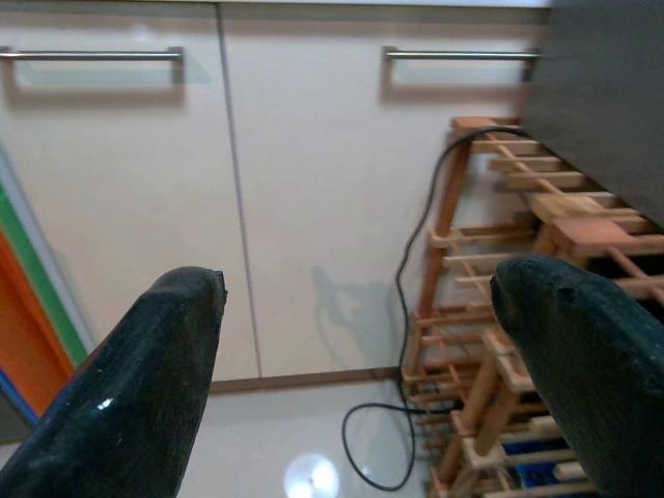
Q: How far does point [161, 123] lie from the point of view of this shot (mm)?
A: 517 millimeters
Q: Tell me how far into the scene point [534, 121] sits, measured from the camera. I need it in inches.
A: 19.0 inches
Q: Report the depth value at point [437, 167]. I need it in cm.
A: 56.3 centimeters
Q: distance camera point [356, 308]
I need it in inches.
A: 29.5 inches
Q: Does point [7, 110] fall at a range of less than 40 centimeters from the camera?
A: no
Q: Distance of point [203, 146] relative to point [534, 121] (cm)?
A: 40.4 centimeters
